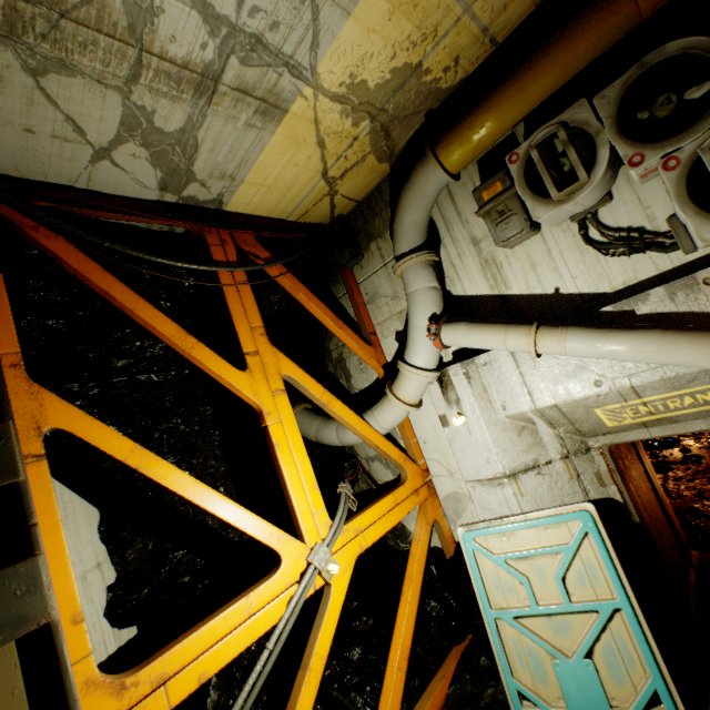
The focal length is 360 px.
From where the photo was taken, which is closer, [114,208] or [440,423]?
[114,208]

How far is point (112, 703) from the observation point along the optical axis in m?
2.65

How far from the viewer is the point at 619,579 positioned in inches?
149

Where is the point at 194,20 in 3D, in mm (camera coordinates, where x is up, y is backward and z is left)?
(2562, -2719, 1228)

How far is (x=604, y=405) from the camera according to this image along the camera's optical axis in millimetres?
3959

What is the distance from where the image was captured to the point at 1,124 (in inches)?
115

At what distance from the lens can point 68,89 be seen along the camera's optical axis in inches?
112

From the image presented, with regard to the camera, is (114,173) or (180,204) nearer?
(114,173)

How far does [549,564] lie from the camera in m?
4.07

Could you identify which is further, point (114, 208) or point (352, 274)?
point (352, 274)

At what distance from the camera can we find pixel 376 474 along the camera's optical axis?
6742mm

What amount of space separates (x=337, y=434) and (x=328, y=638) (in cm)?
265

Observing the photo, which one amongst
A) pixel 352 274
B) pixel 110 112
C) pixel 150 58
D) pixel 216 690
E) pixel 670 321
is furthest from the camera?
pixel 352 274

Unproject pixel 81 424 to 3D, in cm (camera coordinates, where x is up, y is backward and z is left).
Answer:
(-61, -310, 239)

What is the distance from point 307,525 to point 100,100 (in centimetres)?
461

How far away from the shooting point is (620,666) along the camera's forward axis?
3605mm

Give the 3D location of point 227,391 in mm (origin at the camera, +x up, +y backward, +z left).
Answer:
(-588, -5793, 2073)

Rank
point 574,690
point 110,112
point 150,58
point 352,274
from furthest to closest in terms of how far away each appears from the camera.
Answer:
point 352,274
point 574,690
point 110,112
point 150,58

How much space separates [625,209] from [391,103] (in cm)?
284

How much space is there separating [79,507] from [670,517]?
26.4 feet

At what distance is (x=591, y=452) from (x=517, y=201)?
3194 millimetres

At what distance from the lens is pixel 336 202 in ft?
18.9

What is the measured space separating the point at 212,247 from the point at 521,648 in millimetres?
6052
